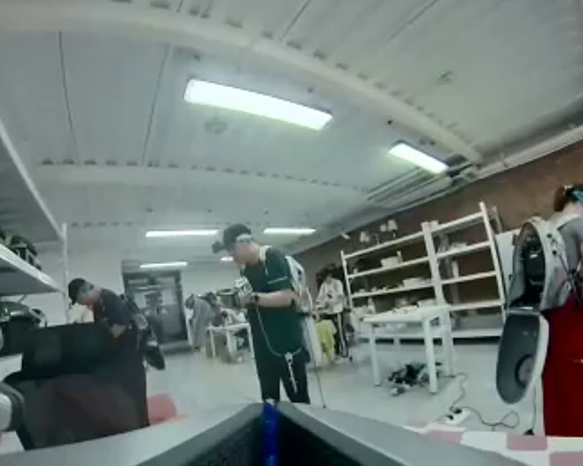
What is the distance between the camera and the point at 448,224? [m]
4.02
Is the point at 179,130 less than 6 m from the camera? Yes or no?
yes
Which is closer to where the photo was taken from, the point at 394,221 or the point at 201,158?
point at 201,158
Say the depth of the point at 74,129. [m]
2.09
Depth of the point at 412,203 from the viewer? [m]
5.06
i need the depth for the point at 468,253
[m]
4.01
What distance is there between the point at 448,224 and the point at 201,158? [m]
3.72
